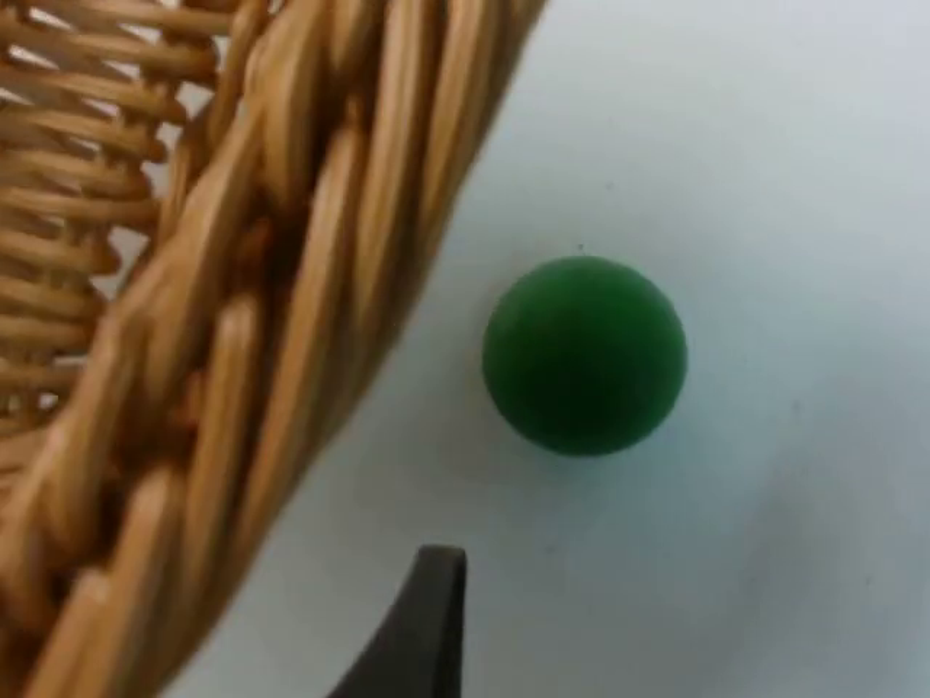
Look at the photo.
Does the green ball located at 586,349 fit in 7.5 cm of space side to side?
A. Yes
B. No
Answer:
A
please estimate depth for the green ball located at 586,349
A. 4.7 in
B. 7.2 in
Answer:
B
